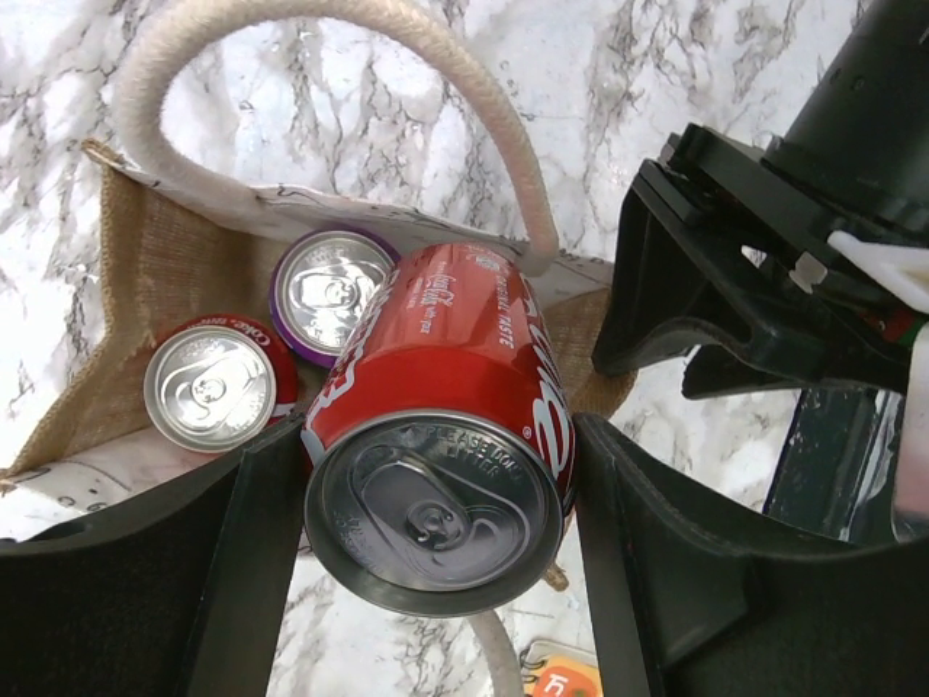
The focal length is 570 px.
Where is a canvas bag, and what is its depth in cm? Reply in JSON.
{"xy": [195, 240], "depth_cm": 28.6}
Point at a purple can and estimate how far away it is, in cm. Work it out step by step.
Pixel: (327, 276)
Opposite edges: (287, 343), (356, 232)
Apparent size = √((356 - 287)² + (343 - 232)²) = 131 px
Real size ≈ 5.7 cm
Depth = focal length × real size / apparent size = 570 × 5.7 / 131 = 24.8 cm
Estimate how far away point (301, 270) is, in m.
0.245
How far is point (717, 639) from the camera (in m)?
0.061
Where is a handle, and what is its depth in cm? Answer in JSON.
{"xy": [185, 28], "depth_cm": 13.3}
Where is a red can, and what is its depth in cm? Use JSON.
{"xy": [440, 431], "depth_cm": 10.9}
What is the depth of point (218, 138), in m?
0.347
